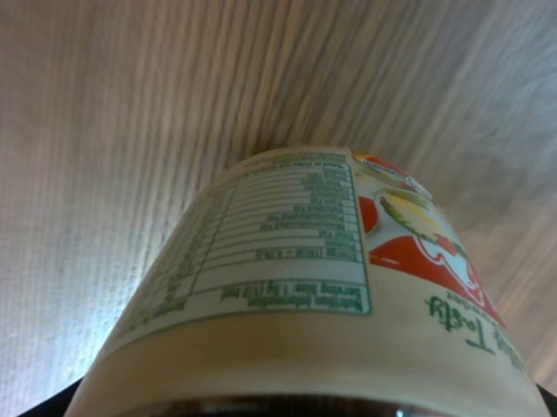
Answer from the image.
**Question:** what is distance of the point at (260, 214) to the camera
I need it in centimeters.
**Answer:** ~7.4 cm

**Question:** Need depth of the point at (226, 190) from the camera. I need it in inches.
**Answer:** ~3.4 in

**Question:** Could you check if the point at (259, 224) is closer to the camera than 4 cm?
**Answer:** No

